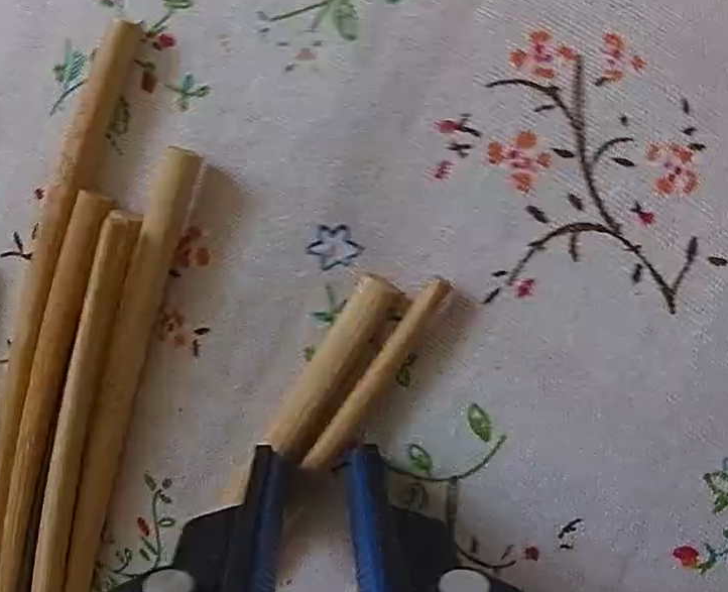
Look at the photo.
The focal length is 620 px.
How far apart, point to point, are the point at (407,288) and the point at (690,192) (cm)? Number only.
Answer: 5.8
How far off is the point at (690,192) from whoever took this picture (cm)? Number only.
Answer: 10.4
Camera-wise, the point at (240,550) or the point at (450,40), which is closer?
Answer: point at (240,550)
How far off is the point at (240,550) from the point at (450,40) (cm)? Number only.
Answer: 9.7
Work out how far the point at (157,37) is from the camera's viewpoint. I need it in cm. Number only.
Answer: 12.6
